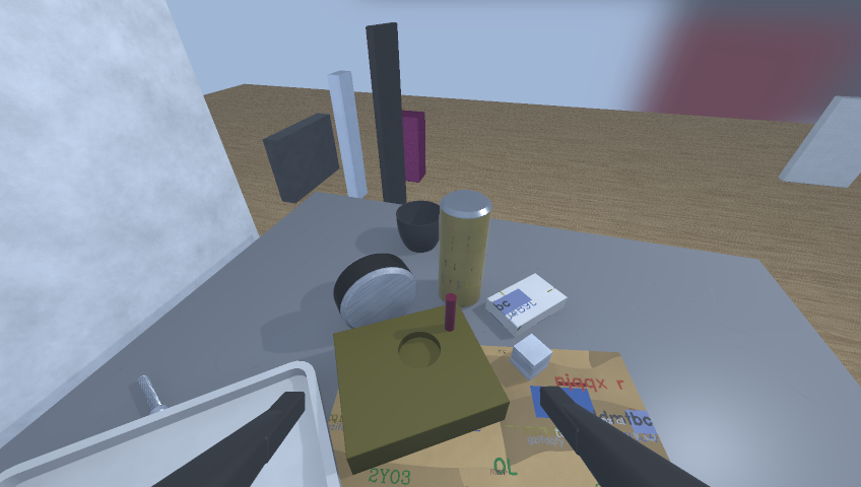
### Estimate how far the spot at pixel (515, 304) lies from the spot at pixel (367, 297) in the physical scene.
17 cm

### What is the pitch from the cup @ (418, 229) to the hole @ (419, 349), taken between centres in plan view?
21 cm

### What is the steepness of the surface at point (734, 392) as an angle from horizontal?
0 deg

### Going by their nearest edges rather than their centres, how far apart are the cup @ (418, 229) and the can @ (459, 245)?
6 cm

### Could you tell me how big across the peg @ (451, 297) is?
1 cm

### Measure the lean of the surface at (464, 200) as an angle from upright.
90 deg

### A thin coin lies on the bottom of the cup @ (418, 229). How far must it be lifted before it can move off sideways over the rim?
5 cm

